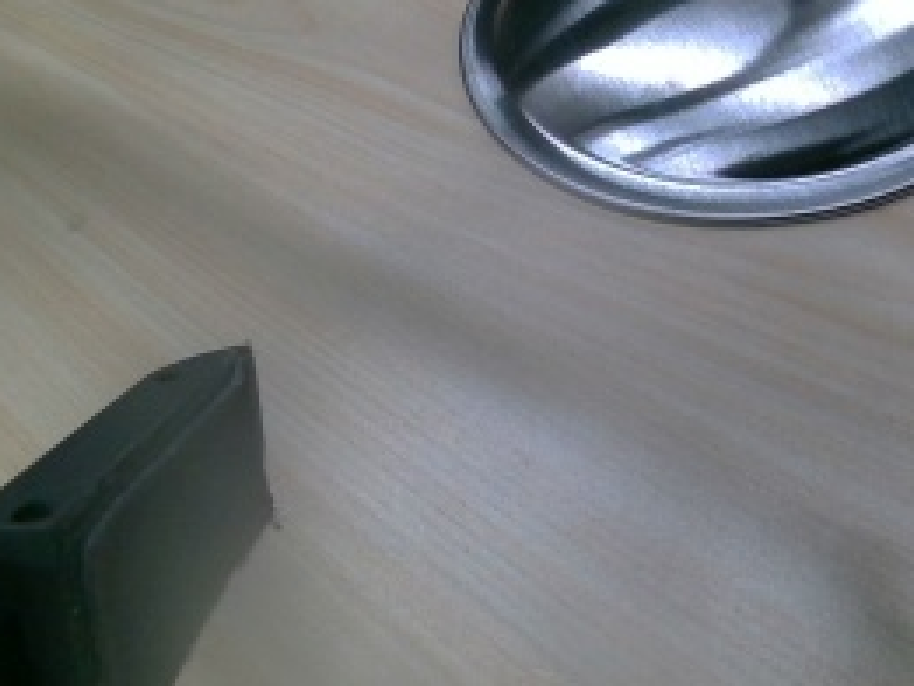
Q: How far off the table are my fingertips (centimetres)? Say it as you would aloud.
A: Three centimetres
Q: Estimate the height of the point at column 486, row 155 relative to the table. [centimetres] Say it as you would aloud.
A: Zero centimetres
